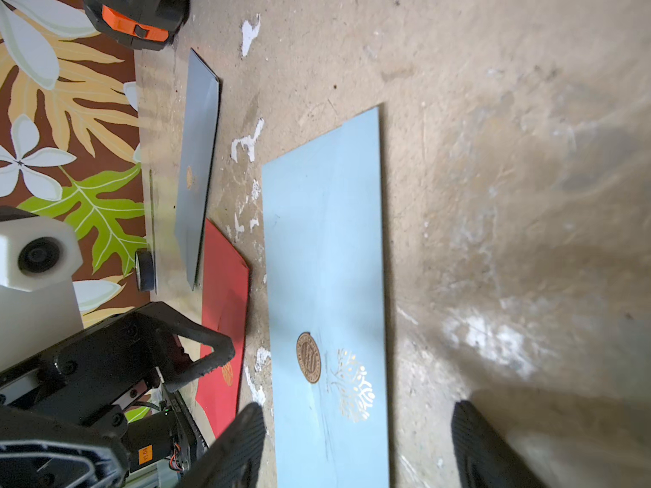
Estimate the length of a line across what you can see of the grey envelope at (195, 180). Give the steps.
Physical span: about 22.5 cm
Edges: (187, 280), (205, 64)
Apparent span = sqrt((205 - 187)^2 + (280 - 64)^2) = 217 px
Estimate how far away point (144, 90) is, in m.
0.523
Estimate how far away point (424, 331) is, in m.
0.106
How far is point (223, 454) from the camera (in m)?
0.071
